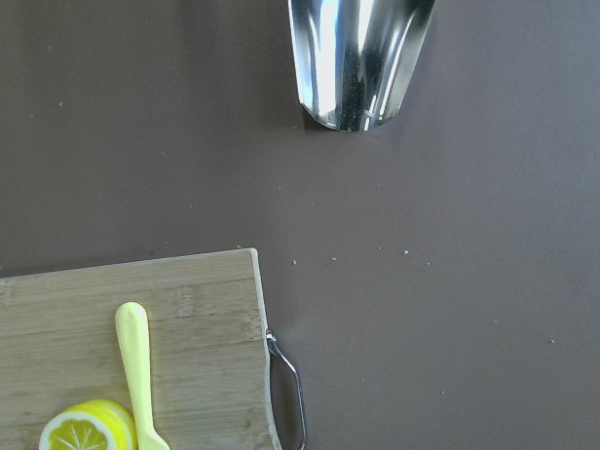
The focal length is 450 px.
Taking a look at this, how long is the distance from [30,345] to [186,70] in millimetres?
232

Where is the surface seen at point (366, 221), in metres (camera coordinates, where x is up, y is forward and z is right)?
(0.002, 0.327, 0.048)

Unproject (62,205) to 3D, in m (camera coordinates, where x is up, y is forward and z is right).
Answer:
(0.015, 0.342, -0.179)

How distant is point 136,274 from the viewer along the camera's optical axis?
32.4 centimetres

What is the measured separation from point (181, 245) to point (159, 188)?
46 mm

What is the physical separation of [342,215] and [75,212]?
20.1cm

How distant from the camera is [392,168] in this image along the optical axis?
32.3cm

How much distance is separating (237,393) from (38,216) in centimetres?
20.1

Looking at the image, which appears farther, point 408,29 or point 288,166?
point 288,166

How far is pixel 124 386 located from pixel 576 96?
381 mm

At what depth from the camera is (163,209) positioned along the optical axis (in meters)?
0.337

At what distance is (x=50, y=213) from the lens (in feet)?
1.126

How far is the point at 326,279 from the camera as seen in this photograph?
331mm

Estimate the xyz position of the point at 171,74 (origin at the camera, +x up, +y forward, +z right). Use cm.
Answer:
(11.1, 33.2, -9.4)

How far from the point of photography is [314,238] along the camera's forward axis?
330 millimetres

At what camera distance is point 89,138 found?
339 mm

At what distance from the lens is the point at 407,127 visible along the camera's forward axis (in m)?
0.321

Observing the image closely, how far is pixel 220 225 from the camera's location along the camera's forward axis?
33.4 centimetres

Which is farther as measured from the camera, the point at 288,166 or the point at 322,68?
the point at 288,166

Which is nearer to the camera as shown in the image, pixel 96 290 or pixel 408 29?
pixel 408 29

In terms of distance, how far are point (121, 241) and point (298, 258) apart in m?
0.134
